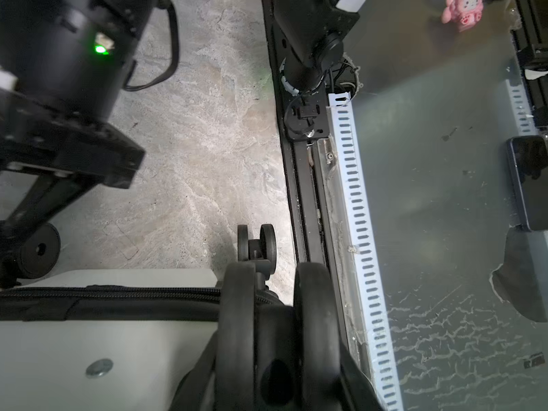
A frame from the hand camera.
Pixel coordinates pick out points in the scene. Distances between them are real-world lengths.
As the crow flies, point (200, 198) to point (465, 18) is 540mm.
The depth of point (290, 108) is 360mm.
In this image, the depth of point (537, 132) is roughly 428mm.
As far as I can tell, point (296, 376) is 67mm from the camera.
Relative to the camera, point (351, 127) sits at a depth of 383mm.
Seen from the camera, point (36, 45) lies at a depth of 110mm.
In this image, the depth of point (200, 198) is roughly 340mm.
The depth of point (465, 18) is 405mm.
